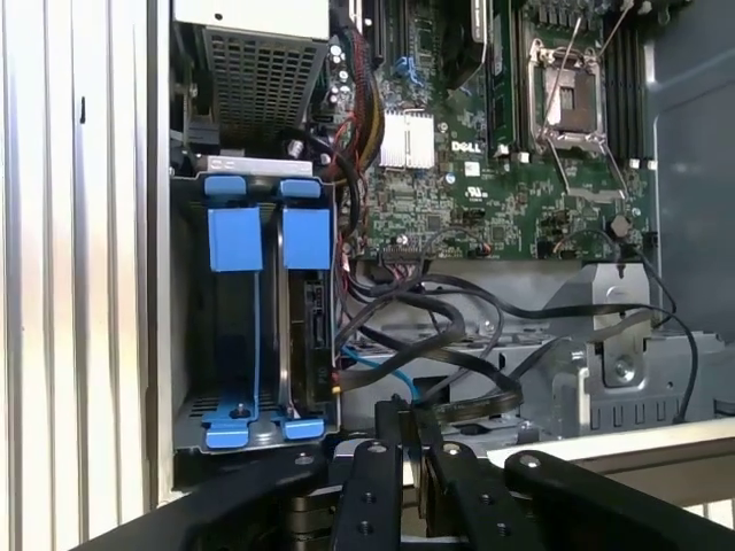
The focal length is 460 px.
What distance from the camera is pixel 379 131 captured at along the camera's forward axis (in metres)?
0.283

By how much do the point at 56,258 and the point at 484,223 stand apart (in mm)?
318

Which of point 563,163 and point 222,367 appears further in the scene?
point 563,163

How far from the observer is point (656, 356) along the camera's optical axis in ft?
1.047

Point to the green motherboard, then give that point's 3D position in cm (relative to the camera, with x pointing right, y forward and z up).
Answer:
(505, 172), at (11.7, 38.2, 9.2)

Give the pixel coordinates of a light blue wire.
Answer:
[402,377]

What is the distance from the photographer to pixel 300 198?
7.77 inches

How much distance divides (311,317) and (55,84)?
0.270 m

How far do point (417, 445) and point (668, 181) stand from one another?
1.365 feet

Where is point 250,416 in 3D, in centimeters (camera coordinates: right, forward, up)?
(-5.4, 21.3, -6.3)

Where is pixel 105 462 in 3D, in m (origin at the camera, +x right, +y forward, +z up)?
(-0.181, 0.311, -0.125)

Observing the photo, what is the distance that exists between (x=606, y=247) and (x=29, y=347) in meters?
0.463

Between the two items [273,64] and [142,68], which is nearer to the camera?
[273,64]

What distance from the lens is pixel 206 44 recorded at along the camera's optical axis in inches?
7.58

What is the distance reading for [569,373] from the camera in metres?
0.239

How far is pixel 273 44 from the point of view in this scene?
0.637 ft

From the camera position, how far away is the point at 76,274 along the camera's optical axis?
31.2 cm

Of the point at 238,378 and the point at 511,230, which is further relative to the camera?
the point at 511,230

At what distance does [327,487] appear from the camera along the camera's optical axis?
0.342 ft
